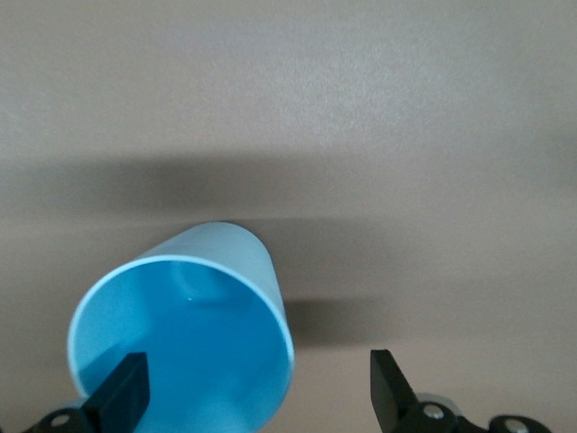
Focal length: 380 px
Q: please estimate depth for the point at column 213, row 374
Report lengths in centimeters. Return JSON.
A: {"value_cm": 16.2}
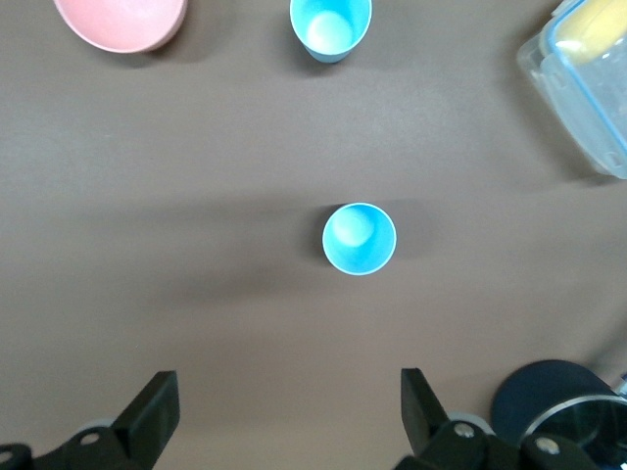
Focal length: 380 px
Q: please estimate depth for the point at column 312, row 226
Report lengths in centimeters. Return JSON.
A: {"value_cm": 46.9}
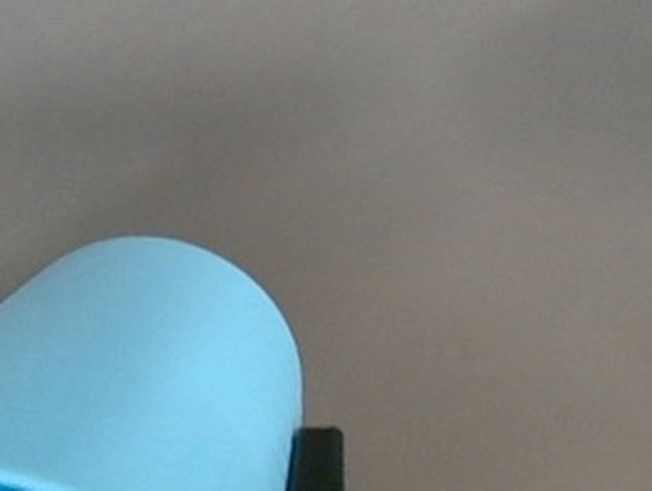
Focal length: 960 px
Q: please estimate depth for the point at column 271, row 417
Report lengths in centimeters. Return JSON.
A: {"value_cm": 14.4}
